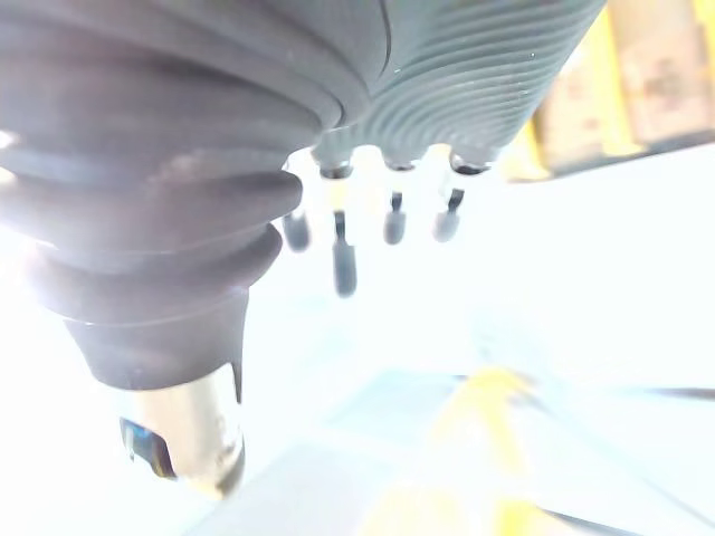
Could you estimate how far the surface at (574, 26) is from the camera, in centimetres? 6.3 cm.
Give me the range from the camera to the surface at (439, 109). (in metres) 0.086 m from the camera.
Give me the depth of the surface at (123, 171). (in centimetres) The camera is 4.4 cm from the surface at (123, 171).
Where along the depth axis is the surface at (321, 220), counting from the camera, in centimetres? Around 15.5 cm.
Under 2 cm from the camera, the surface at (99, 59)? No
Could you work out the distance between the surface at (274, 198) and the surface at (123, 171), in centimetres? 2.4 cm or so.
